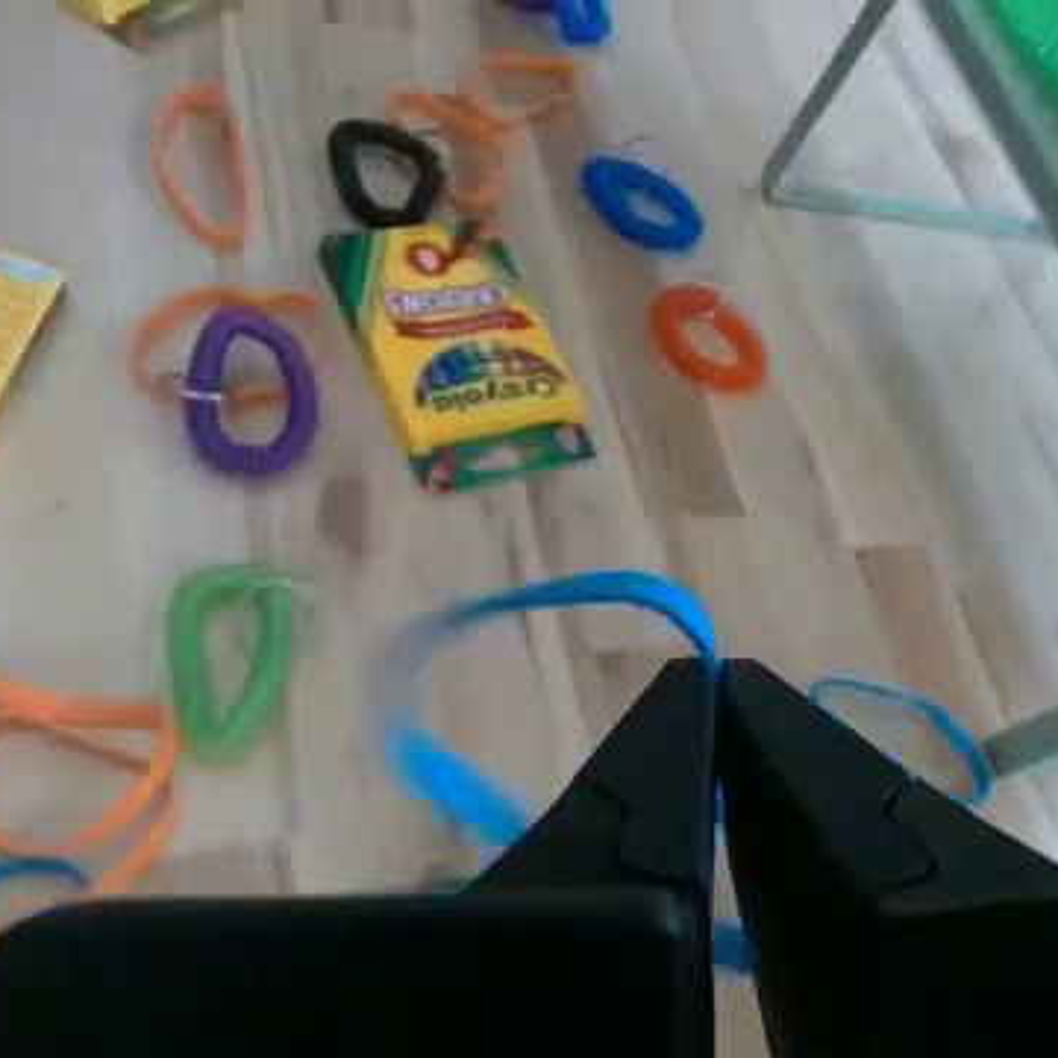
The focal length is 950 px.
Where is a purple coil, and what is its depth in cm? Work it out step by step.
Position in the image: (251, 459)
Edges: (186, 392), (315, 392)
Apparent span = 315 - 186 = 129 px
Actual span ≈ 4.1 cm
Distance = focal length × actual span / apparent span = 950 × 4.1 / 129 = 30.2 cm
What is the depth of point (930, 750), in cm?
35.9
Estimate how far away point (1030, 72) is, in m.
0.357
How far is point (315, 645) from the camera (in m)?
0.295
